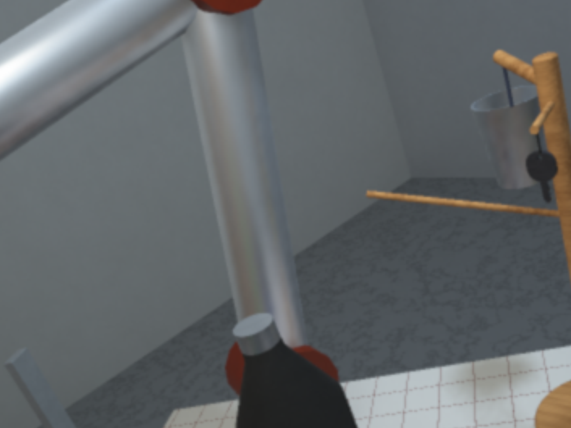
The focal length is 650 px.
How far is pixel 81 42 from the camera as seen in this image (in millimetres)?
606

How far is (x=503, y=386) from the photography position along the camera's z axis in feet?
2.526

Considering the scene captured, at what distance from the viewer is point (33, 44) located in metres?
0.597

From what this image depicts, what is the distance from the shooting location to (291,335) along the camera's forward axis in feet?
2.423

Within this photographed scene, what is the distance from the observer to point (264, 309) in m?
0.724

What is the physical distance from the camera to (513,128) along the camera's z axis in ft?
2.100

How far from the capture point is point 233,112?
677mm
